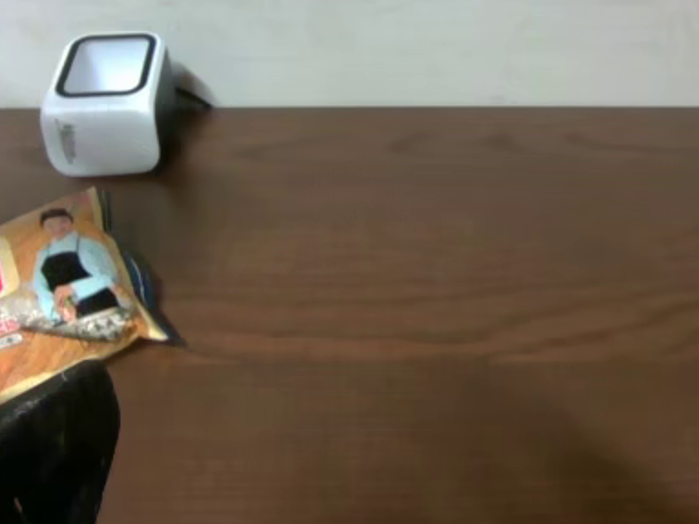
depth of the packet: 29.4 cm
